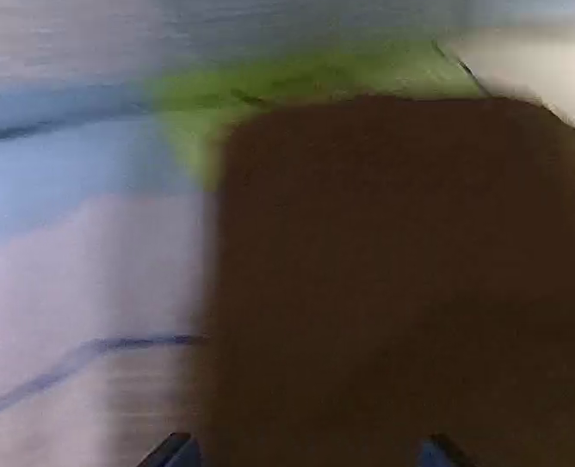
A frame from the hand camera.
Estimate the distance from the camera to the brown cloth at (452, 323). In centimeters, please.
~18.9cm
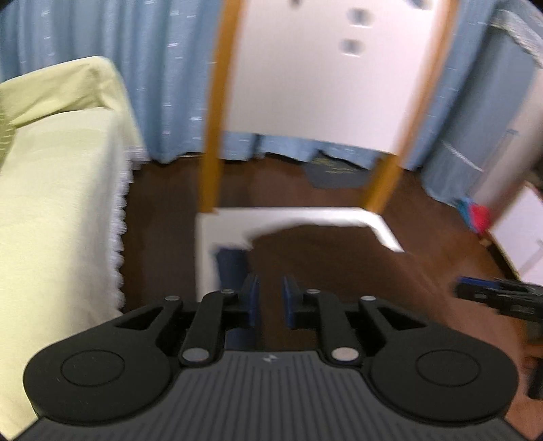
Estimate the distance from the camera to the white chair seat at (224, 221). In centimeters, please.
~43.5cm
